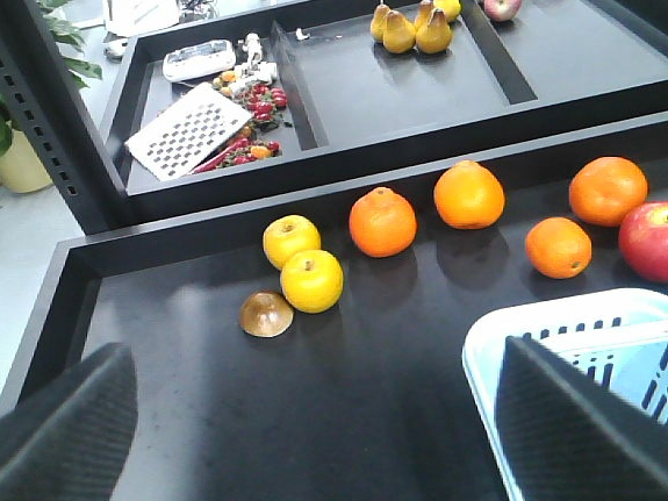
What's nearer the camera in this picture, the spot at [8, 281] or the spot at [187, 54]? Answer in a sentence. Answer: The nearer one is the spot at [187, 54].
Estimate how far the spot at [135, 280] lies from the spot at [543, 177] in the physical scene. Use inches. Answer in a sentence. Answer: It's about 24.5 in.
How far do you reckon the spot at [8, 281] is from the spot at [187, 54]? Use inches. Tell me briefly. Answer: Around 43.5 in, point to point.
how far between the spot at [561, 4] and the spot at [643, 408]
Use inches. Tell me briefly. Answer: ~41.4 in
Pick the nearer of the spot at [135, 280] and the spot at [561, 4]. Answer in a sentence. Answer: I'd say the spot at [135, 280].
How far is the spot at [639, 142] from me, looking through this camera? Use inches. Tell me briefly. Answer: Maybe 33.2 in.
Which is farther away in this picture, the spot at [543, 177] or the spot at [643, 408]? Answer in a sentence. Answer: I think the spot at [543, 177].
